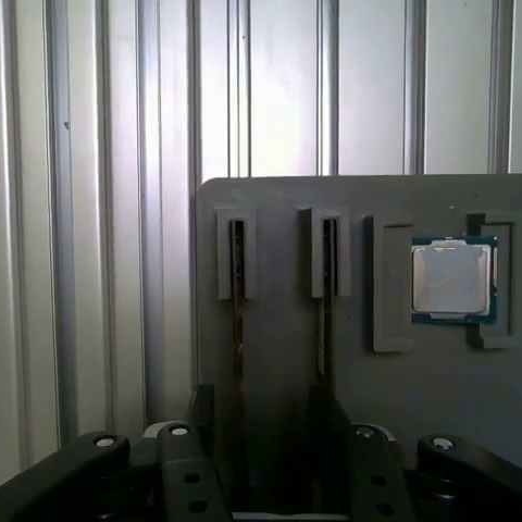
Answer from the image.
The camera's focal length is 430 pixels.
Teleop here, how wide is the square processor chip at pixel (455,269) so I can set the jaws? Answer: approximately 0.033 m
